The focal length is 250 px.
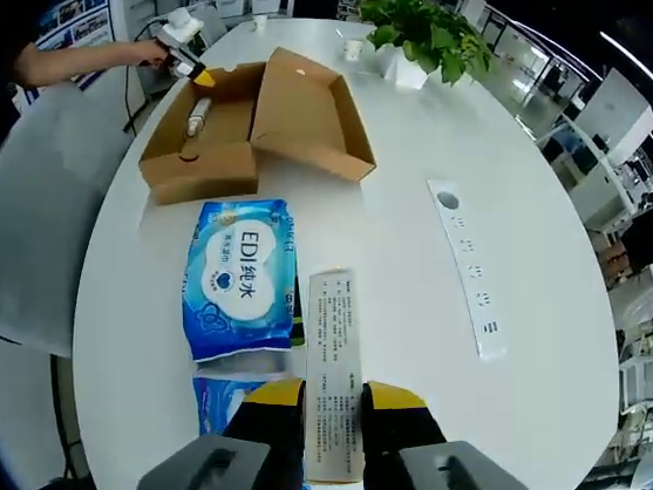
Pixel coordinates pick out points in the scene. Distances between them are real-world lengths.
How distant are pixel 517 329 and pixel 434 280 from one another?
0.169 meters

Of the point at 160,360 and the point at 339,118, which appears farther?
the point at 339,118

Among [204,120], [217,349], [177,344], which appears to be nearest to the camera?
[217,349]

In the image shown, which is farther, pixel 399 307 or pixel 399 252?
pixel 399 252

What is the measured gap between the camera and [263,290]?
0.227m

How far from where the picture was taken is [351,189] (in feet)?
1.163

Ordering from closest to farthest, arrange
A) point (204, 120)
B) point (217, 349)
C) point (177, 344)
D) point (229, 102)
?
1. point (217, 349)
2. point (177, 344)
3. point (204, 120)
4. point (229, 102)

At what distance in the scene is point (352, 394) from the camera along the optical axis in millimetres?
99

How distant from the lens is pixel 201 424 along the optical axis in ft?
0.521

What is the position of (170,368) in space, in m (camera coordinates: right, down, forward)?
(-0.176, 0.132, 0.210)

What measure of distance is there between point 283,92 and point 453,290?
1.311ft

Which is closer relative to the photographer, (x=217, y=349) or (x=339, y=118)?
(x=217, y=349)

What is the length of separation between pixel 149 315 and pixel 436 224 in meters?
0.411

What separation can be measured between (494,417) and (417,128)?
0.552 m

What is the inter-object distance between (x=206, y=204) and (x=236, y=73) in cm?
33.6

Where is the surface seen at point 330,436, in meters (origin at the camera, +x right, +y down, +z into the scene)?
(0.001, 0.086, 0.087)

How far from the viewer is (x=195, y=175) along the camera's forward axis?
277 millimetres

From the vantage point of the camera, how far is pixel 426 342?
25.9 centimetres

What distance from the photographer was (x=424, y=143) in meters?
0.446

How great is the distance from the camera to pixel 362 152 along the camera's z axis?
0.339 m

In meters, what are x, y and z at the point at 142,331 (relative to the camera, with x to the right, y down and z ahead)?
(-0.223, 0.097, 0.223)

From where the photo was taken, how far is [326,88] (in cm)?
45.6

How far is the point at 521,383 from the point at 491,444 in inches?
4.01
